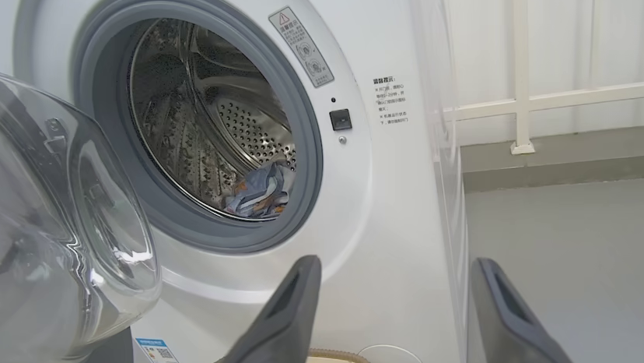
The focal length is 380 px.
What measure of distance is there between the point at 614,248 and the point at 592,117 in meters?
0.548

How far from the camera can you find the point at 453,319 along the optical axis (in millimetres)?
457

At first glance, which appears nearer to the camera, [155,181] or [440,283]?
[440,283]

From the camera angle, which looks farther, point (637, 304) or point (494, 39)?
point (494, 39)

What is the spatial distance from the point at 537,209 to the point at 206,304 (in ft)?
2.817

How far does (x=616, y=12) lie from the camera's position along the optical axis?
3.035 feet

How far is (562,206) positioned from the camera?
95.5cm

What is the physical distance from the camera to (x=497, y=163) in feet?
3.633

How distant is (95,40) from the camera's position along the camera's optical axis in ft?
1.552

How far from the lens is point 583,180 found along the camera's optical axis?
1037 millimetres

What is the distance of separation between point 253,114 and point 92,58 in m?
0.340

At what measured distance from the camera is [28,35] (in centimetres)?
49.1

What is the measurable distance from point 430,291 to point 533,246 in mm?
527

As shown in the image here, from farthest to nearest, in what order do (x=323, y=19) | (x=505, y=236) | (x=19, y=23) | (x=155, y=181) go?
(x=505, y=236) → (x=155, y=181) → (x=19, y=23) → (x=323, y=19)

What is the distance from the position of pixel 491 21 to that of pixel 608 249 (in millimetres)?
672

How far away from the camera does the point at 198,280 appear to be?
24.13 inches

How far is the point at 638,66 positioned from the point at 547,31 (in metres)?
0.280

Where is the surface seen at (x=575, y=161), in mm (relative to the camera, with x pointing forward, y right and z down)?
(1022, 744, -61)

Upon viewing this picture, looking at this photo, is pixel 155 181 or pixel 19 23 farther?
pixel 155 181

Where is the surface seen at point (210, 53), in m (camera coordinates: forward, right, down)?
(0.758, -0.203, -0.236)

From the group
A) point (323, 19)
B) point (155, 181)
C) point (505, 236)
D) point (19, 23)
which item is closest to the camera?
point (323, 19)

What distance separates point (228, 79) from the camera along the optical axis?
78.0cm

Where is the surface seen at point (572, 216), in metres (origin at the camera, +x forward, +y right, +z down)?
(0.893, 0.644, 0.088)
